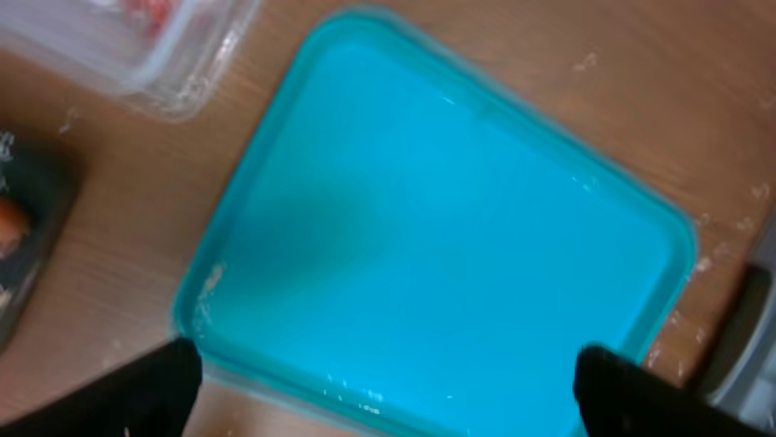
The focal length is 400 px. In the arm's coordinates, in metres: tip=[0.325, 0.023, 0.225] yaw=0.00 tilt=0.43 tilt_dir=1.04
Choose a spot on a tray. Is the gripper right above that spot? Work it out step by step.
Tray: at (434, 248)
Where the gripper would land: (324, 235)
Gap right in the image ≈ 0.093 m
Gap up in the image ≈ -0.013 m
Image right, in the arm's axes = (cos(yaw), sin(yaw)) = (cos(0.00), sin(0.00)) = (1.000, 0.000)
Image up, in the arm's axes = (-sin(yaw), cos(yaw)) = (0.000, 1.000)
Move = gap right × image right + gap up × image up = 0.093 × (1.000, 0.000) + (-0.013) × (0.000, 1.000) = (0.093, -0.013) m
Target = tip + move = (0.325, 0.023) + (0.093, -0.013) = (0.418, 0.010) m
Distance to move = √(0.093² + (-0.013)²) = 0.094 m
Lined up (within 0.02 m)? 0.094 ≥ 0.02, so no
